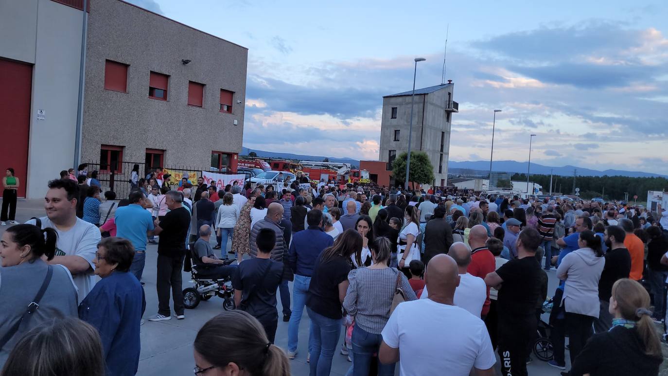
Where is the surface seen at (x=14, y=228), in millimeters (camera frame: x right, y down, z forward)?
(-2220, 281, 3080)

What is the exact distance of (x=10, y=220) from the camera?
12.9 meters

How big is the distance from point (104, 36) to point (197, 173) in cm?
754

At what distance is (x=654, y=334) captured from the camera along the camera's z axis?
300cm

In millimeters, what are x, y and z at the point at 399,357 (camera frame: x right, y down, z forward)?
(460, 1194, 3115)

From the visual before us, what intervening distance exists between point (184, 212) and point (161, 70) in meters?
18.2

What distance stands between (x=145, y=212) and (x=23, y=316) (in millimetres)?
3528

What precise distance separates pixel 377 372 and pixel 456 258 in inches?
57.7

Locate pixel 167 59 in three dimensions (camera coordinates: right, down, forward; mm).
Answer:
(-8523, -6614, 22734)

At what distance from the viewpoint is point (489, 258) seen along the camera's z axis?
17.4 ft

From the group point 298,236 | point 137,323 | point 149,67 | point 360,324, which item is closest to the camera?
point 137,323

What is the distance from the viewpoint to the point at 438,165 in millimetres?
61812

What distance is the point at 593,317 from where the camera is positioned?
560 cm

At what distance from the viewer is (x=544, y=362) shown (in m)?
6.50

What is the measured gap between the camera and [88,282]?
12.5 ft

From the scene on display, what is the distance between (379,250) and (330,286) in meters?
0.69

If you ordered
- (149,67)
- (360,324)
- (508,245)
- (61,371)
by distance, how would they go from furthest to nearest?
(149,67) > (508,245) > (360,324) > (61,371)

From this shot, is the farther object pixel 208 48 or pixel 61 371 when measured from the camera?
pixel 208 48

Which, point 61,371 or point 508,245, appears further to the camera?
point 508,245

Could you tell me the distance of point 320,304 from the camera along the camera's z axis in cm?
475

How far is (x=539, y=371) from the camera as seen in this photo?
20.2 feet

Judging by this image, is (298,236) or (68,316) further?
(298,236)

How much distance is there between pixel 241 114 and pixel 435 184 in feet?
121
